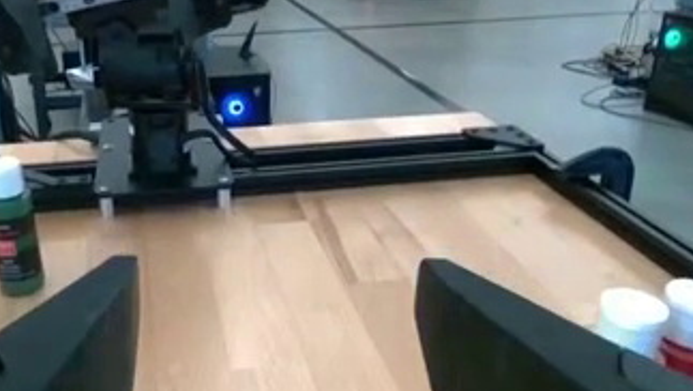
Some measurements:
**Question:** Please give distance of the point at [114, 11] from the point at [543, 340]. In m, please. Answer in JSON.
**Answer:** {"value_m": 0.36}

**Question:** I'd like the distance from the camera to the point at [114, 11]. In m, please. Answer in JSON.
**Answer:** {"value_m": 0.38}

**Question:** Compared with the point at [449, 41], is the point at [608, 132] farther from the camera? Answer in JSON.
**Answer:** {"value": false}

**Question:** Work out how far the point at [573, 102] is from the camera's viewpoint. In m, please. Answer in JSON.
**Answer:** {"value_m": 3.75}

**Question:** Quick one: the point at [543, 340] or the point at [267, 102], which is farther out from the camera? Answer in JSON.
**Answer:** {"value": "point at [267, 102]"}

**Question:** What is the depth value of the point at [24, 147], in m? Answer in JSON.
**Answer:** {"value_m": 0.74}

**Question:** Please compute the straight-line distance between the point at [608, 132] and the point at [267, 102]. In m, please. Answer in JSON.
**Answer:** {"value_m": 1.69}

